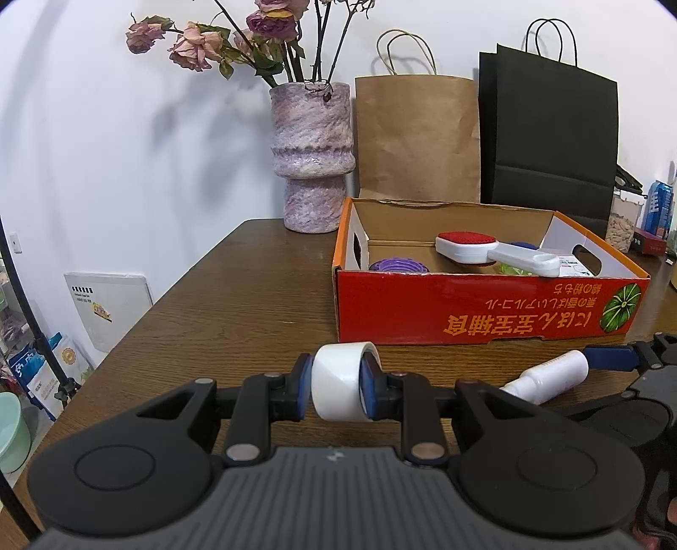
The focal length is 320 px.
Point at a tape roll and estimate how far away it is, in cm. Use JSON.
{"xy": [334, 383], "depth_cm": 11.9}
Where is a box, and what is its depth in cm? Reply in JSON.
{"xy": [452, 304], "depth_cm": 23.2}
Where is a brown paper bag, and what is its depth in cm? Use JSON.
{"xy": [417, 123], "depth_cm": 45.0}
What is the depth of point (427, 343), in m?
0.256
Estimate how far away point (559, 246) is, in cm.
38.5
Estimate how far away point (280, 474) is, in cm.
5.2
